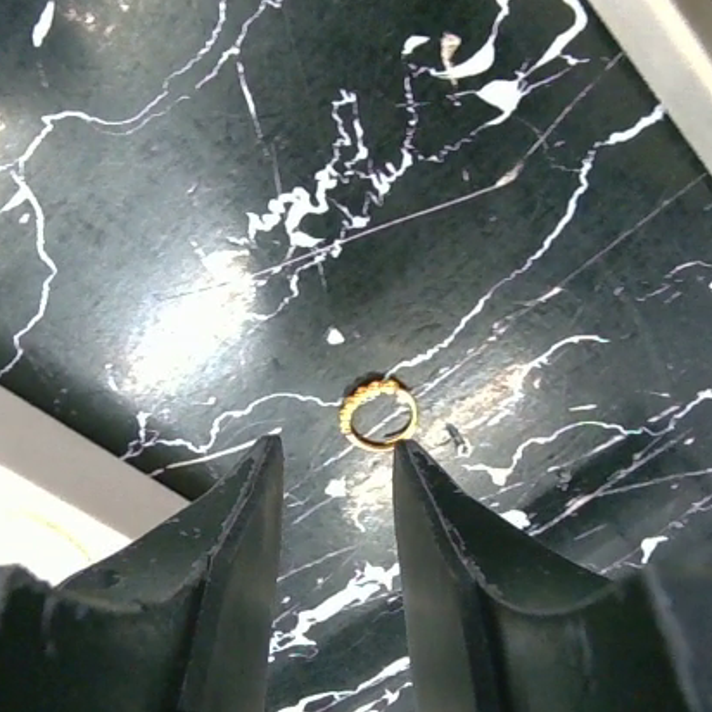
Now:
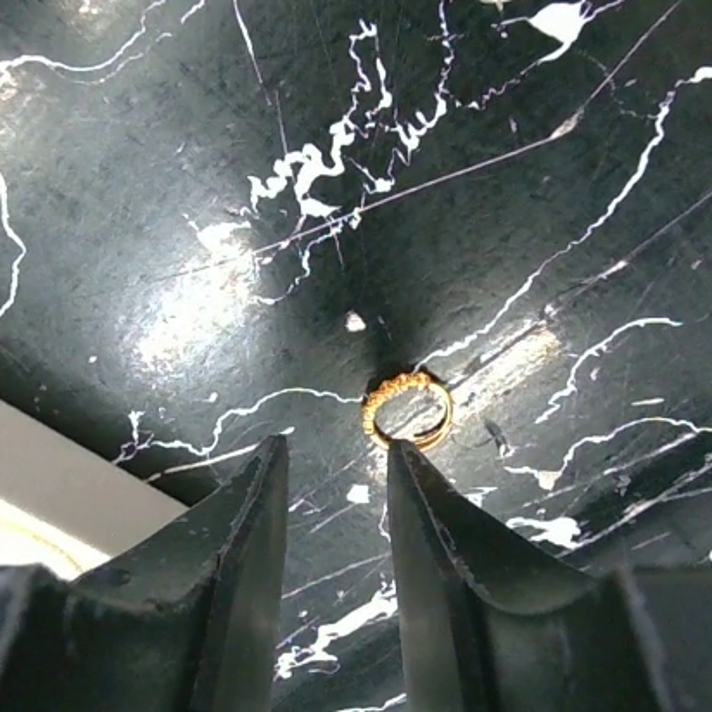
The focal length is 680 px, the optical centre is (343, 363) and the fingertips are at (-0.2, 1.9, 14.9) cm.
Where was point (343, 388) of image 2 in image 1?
[323, 393]
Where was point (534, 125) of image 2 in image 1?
[482, 175]
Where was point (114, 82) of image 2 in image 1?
[140, 133]
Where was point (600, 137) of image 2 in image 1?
[536, 186]
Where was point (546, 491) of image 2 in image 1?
[499, 486]
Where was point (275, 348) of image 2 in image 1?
[266, 358]
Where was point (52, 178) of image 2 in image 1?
[83, 211]
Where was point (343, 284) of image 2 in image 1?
[325, 304]
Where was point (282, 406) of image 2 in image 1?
[271, 409]
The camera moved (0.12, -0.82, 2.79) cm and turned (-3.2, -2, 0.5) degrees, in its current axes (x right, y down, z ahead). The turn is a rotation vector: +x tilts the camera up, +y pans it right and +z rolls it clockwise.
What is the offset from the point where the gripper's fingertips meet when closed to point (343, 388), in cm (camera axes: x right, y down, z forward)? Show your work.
Same point in image 1: (323, 393)
Lens distortion: small
Without the rotation = (323, 393) rotated by (3.2, 2, -0.5) degrees = (347, 355)
Parallax in y = 355 - 388 = -33 px
Pixels from centre = 355 - 363 = -8 px
Depth = (focal length · move down - pixels from centre · move ahead) / parallax = (680 · (-0.82) - (-8) · 2.79) / (-33) = (-557.6 - (-22.32)) / (-33) = -535.28 / (-33) = 16.2 cm
Right of the camera = (x - centre x) · depth / focal length = (343 - 343) · 16.2 / 680 = 0.0 cm
Down from the camera = (y - centre y) · depth / focal length = (388 - 363) · 16.2 / 680 = 0.6 cm
From the fingertips = (right, down, depth) - fingertips = (0.0, 0.6, 16.2) - (-0.2, 1.9, 14.9) = (0.2, -1.3, 1.3) cm
Would the fingertips close on that exact spot? no
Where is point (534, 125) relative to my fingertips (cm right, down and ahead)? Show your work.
Same point in image 1: (482, 175)
Lens distortion: small, but the shift is too small to rely on once the turn is undone
Depth by eye ≈ 13.8 cm
Right of the camera = (x - centre x) · depth / focal length = (534 - 343) · 13.8 / 680 = 3.9 cm
Down from the camera = (y - centre y) · depth / focal length = (125 - 363) · 13.8 / 680 = -4.8 cm
From the fingertips = (right, down, depth) - fingertips = (3.9, -4.8, 13.8) - (-0.2, 1.9, 14.9) = (4.1, -6.7, -1.1) cm
Would the fingertips close on that exact spot? no
